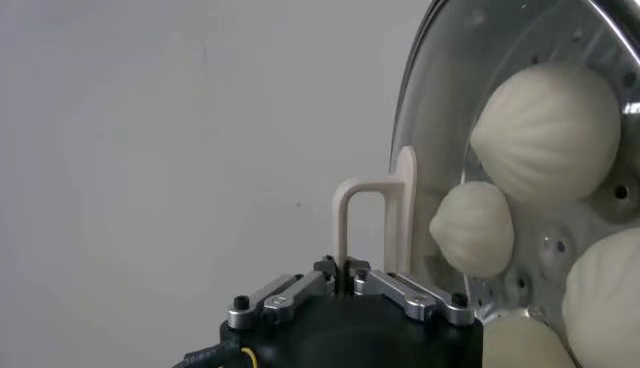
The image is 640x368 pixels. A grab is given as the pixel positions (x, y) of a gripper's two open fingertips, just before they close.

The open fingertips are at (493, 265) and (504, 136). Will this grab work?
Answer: No

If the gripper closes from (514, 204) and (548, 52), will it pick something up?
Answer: Yes

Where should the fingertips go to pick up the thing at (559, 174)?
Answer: [[523, 212], [559, 49]]

